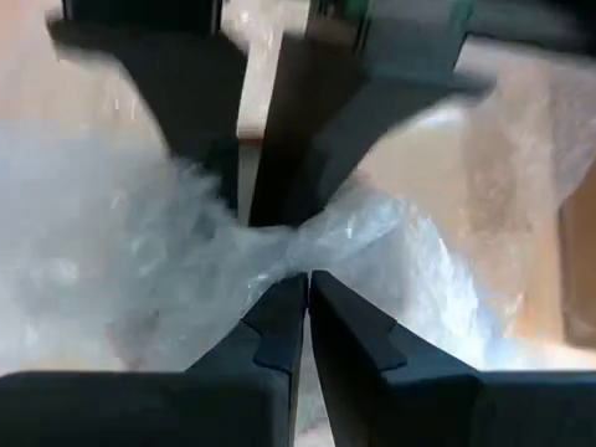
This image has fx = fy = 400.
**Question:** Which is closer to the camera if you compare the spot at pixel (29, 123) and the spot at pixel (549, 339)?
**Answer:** spot at pixel (29, 123)

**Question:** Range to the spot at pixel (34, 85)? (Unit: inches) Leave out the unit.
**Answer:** 6.7

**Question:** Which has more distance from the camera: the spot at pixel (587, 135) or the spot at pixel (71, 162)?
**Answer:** spot at pixel (587, 135)

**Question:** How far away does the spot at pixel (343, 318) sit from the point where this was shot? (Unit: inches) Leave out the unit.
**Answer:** 3.0

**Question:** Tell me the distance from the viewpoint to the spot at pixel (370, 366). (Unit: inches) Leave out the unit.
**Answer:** 2.4

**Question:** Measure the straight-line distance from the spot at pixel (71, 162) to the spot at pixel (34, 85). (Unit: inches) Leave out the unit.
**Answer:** 1.5

